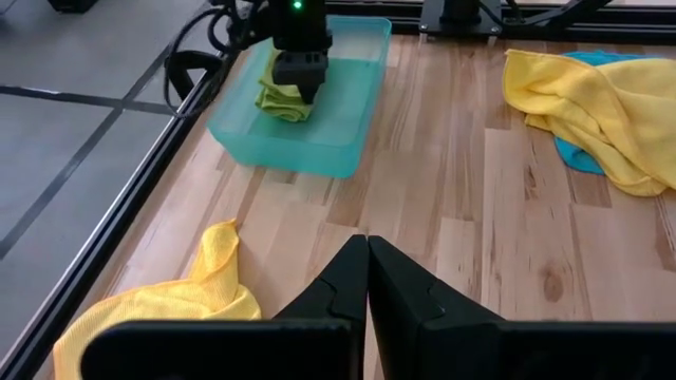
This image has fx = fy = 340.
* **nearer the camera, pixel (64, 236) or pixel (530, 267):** pixel (530, 267)
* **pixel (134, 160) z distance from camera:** 1.76 meters
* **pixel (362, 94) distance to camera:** 0.51 meters
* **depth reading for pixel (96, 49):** 2.43 meters
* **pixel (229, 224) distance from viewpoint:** 0.40 meters
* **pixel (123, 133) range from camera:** 1.89 meters
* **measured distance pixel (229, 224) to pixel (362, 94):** 0.27 meters
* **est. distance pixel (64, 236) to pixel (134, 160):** 0.47 meters
